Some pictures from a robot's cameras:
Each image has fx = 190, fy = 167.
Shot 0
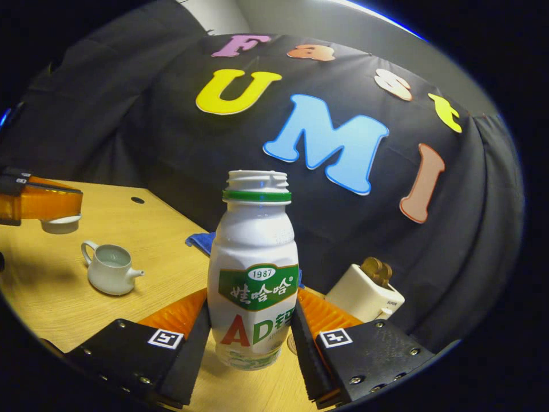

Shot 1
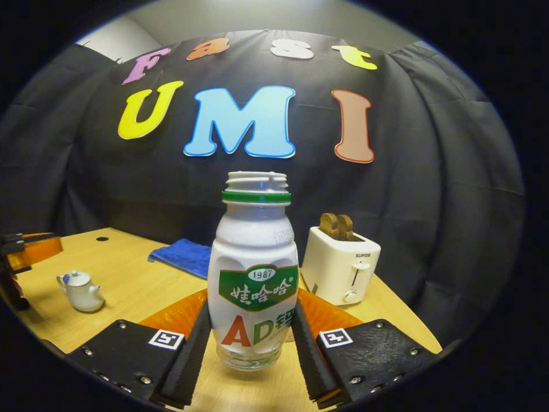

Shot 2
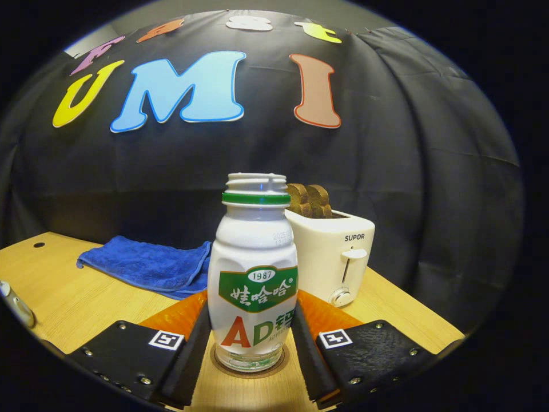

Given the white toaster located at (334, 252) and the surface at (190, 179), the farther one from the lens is the surface at (190, 179).
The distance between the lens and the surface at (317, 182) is 44.5 cm.
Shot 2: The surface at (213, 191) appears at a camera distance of 37.9 cm.
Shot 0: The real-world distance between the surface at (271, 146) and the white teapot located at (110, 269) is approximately 51.6 cm.
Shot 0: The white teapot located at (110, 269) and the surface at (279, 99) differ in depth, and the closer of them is the white teapot located at (110, 269).
